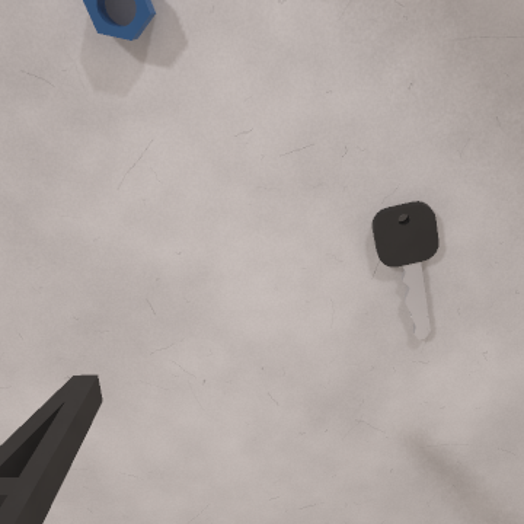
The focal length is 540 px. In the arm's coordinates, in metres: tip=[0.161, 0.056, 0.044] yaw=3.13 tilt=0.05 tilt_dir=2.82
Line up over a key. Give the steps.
Key: pixel (408, 252)
Going straight down, the gripper lands at: (315, 224)
Offset right in the image ≈ 0.032 m
Offset up in the image ≈ -0.010 m
Image right, in the arm's axes = (cos(yaw), sin(yaw)) = (cos(3.13), sin(3.13)) = (-1.000, 0.012)
Image up, in the arm's axes = (-sin(yaw), cos(yaw)) = (-0.012, -1.000)
Move = offset right · image right + offset up · image up = 0.032 · (-1.000, 0.012) + (-0.010) · (-0.012, -1.000) = (-0.032, 0.010) m
Target = tip + move = (0.161, 0.056) + (-0.032, 0.010) = (0.129, 0.066) m
Length of the move = √((-0.032)² + 0.010²) = 0.034 m
Already lined up (within 0.02 m)? 0.034 ≥ 0.02, so no
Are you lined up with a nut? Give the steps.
Nut: pixel (115, 28)
Going straight down, the gripper lands at: (315, 224)
Offset right in the image ≈ -0.059 m
Offset up in the image ≈ 0.062 m
Image right, in the arm's axes = (cos(yaw), sin(yaw)) = (cos(3.13), sin(3.13)) = (-1.000, 0.012)
Image up, in the arm's axes = (-sin(yaw), cos(yaw)) = (-0.012, -1.000)
Move = offset right · image right + offset up · image up = -0.059 · (-1.000, 0.012) + 0.062 · (-0.012, -1.000) = (0.058, -0.063) m
Target = tip + move = (0.161, 0.056) + (0.058, -0.063) = (0.219, -0.007) m
Length of the move = √(0.058² + (-0.063)²) = 0.086 m
Lined up (within 0.02 m)? 0.086 ≥ 0.02, so no
